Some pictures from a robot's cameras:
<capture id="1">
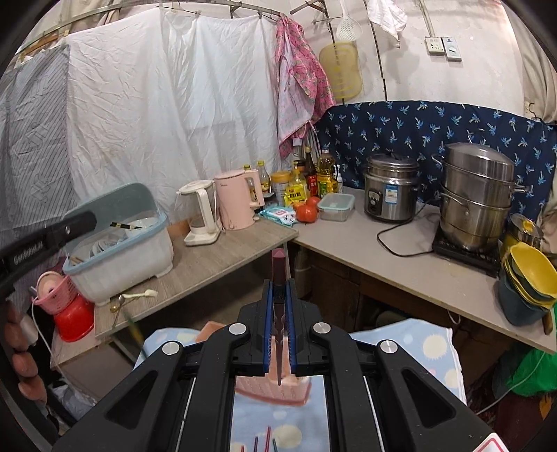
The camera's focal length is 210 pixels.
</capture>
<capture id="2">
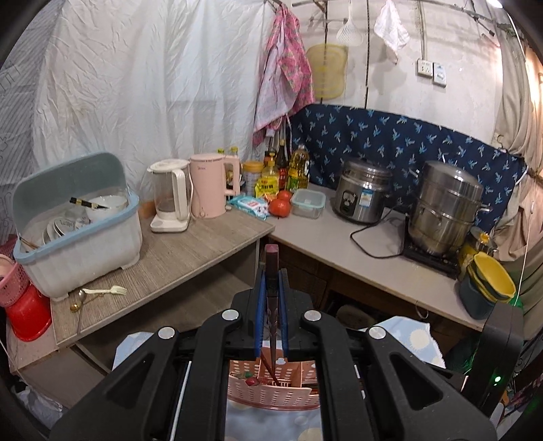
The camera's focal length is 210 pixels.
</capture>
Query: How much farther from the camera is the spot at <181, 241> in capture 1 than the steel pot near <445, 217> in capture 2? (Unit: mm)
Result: 327mm
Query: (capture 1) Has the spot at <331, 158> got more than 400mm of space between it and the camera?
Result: yep
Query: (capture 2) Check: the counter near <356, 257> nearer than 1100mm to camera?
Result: yep
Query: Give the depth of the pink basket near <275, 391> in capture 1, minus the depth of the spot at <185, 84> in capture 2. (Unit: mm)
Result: -374mm
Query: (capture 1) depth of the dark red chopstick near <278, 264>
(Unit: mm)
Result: 114mm
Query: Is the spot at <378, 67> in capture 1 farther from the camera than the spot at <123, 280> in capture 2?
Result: yep
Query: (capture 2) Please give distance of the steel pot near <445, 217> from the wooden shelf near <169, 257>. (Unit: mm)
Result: 900mm
